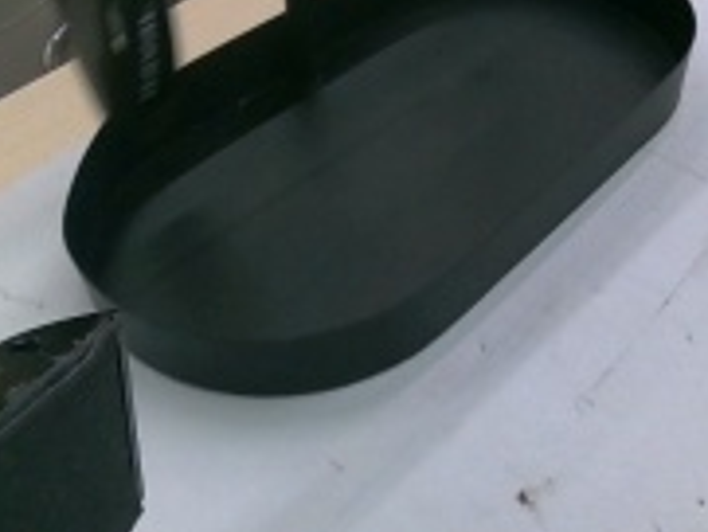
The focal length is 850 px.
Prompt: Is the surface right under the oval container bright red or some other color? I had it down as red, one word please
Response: White

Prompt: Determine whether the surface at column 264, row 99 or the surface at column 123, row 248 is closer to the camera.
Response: the surface at column 123, row 248

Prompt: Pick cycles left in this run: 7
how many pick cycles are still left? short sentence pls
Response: There are 7 pick cycles left.

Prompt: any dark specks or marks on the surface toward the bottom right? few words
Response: Yes, a few dark marks.

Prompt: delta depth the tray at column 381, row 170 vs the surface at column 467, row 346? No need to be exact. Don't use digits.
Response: six centimetres

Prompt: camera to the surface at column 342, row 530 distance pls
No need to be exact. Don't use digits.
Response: twenty-four centimetres

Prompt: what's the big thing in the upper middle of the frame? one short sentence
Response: It's a dark, shallow oval tray with a raised rim.

